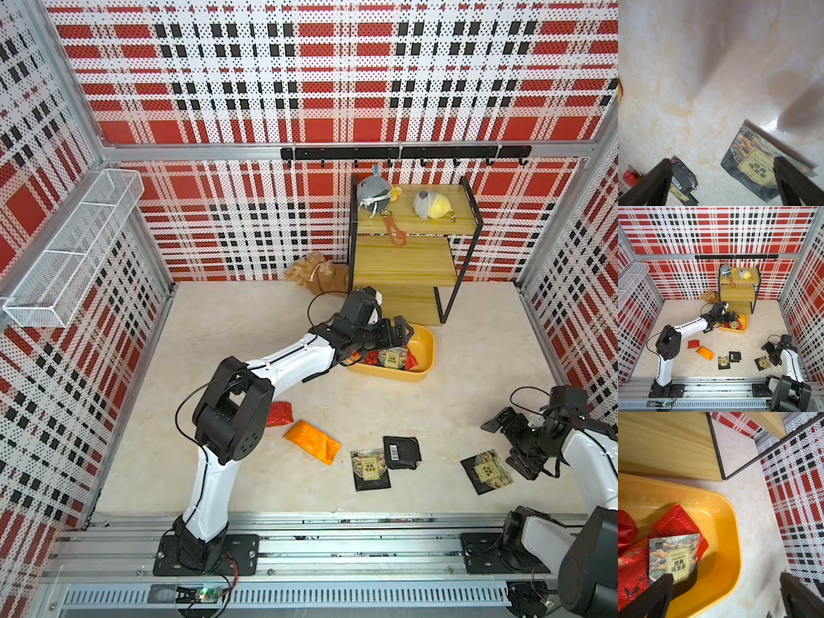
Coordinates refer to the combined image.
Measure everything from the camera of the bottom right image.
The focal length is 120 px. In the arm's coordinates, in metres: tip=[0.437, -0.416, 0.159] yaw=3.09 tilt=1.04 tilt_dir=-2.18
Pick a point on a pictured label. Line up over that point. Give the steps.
Pictured label: at (675, 559)
Spot straight below the gripper: (675, 570)
Offset right in the image ≈ -0.003 m
Offset up in the image ≈ 0.014 m
Image right, in the arm's axes = (cos(yaw), sin(yaw)) = (cos(3.09), sin(3.09)) = (-0.999, 0.052)
Image up, in the arm's axes = (-sin(yaw), cos(yaw)) = (-0.052, -0.999)
Move = offset right × image right + offset up × image up = -0.003 × (-0.999, 0.052) + 0.014 × (-0.052, -0.999) = (0.002, -0.014) m
Goal = tip + move = (0.437, -0.416) + (0.002, -0.014) = (0.439, -0.430) m
Length of the move = √(0.002² + (-0.014)²) = 0.014 m
Already lined up (within 0.02 m)? 0.014 < 0.02, so yes
